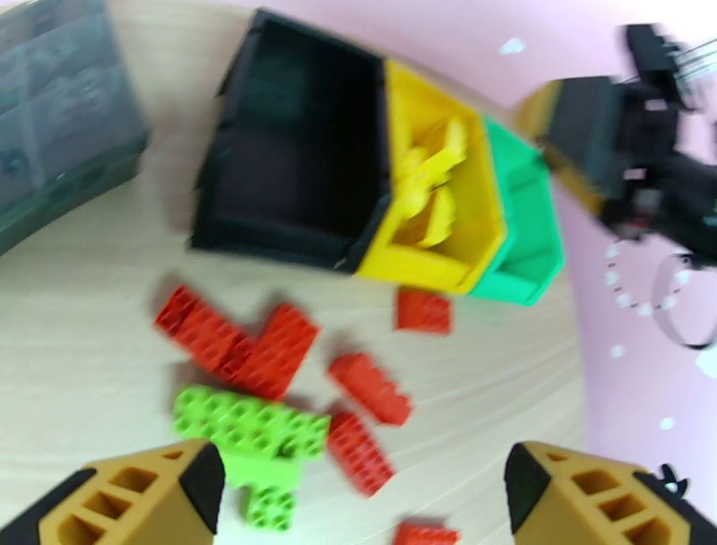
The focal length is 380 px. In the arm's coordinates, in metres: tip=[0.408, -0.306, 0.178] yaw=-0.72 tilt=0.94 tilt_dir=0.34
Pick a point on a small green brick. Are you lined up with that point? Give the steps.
Small green brick: at (270, 507)
Going straight down, the gripper lands at: (233, 422)
Gap right in the picture ≈ 0.027 m
Gap up in the picture ≈ -0.060 m
Picture right, in the arm's axes = (cos(yaw), sin(yaw)) = (cos(-0.72), sin(-0.72)) = (0.752, -0.659)
Picture up, in the arm's axes = (-sin(yaw), cos(yaw)) = (0.659, 0.752)
Move = gap right × picture right + gap up × picture up = 0.027 × (0.752, -0.659) + (-0.060) × (0.659, 0.752) = (-0.019, -0.063) m
New position = tip + move = (0.408, -0.306) + (-0.019, -0.063) = (0.389, -0.369) m
Length of the move = √((-0.019)² + (-0.063)²) = 0.066 m
Lined up (within 0.02 m)? 0.066 ≥ 0.02, so no
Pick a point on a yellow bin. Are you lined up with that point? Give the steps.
Yellow bin: at (452, 265)
Going straight down, the gripper lands at: (233, 422)
Gap right in the picture ≈ 0.168 m
Gap up in the picture ≈ 0.122 m
Picture right, in the arm's axes = (cos(yaw), sin(yaw)) = (cos(-0.72), sin(-0.72)) = (0.752, -0.659)
Picture up, in the arm's axes = (-sin(yaw), cos(yaw)) = (0.659, 0.752)
Move = gap right × picture right + gap up × picture up = 0.168 × (0.752, -0.659) + 0.122 × (0.659, 0.752) = (0.207, -0.019) m
New position = tip + move = (0.408, -0.306) + (0.207, -0.019) = (0.615, -0.325) m
Length of the move = √(0.207² + (-0.019)²) = 0.208 m
Lined up (within 0.02 m)? 0.208 ≥ 0.02, so no
